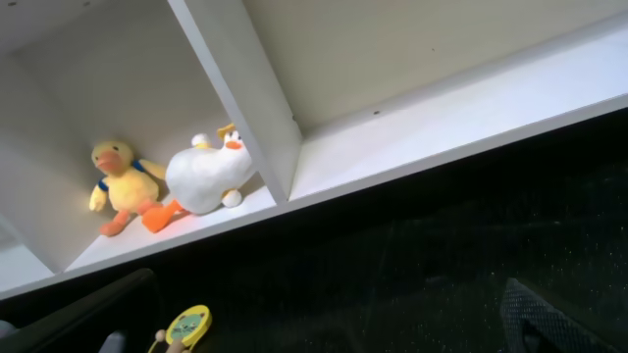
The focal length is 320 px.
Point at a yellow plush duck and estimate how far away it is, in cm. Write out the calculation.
Pixel: (130, 185)
Endpoints: (125, 223), (128, 146)
Size in pixels = √((128 − 125)² + (223 − 146)²) = 77 px
True size ≈ 11.0 cm
Distance from the camera = focal length × true size ÷ size in pixels = 320 × 11.0 ÷ 77 = 45.7 cm
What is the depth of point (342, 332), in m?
0.278
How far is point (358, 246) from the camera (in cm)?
35.8
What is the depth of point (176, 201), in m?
0.393
